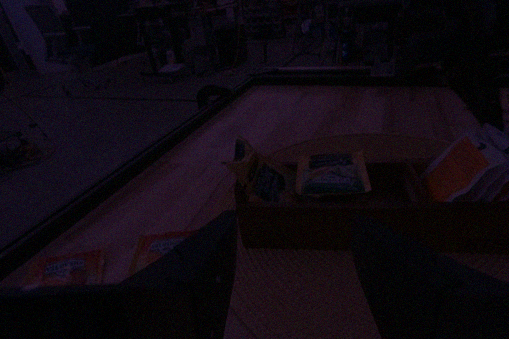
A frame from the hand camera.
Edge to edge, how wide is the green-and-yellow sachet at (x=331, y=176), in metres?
Approximately 0.063m.
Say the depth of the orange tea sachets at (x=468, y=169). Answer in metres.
About 0.240m from the camera.
